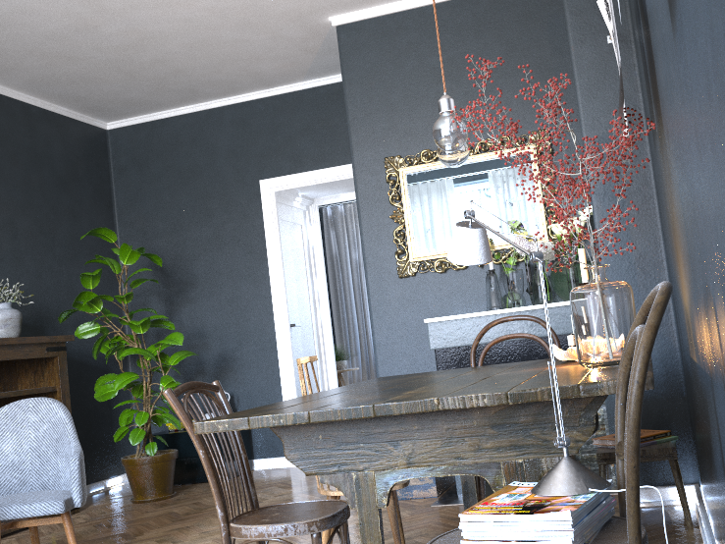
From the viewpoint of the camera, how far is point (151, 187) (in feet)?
24.1

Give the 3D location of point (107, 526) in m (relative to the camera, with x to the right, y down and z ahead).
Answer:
(-1.48, 1.48, 5.14)

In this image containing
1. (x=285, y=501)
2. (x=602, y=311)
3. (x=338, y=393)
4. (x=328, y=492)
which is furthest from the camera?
(x=285, y=501)

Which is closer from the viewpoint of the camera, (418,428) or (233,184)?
(418,428)

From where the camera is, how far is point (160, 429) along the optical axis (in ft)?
23.7

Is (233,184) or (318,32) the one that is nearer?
(318,32)

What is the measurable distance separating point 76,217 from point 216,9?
7.89ft

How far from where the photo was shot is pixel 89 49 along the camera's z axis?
227 inches

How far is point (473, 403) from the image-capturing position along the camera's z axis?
6.52 ft

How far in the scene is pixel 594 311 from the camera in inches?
94.1

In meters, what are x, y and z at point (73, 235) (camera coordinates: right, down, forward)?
(-2.25, -0.29, 6.87)

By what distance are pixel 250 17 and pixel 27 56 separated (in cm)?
152

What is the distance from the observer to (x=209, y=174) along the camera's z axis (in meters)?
7.19

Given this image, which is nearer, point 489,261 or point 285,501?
point 489,261

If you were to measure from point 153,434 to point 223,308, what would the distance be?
1.12 m

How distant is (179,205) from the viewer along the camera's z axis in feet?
23.8

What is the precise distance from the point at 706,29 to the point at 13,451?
11.8 feet

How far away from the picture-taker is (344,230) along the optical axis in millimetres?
11679

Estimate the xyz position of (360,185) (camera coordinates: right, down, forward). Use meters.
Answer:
(-0.01, -0.56, 5.57)

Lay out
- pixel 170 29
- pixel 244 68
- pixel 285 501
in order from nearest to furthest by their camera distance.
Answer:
pixel 285 501 → pixel 170 29 → pixel 244 68

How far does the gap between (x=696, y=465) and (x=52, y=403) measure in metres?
2.88

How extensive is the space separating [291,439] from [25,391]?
12.4ft

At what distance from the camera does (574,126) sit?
516 centimetres
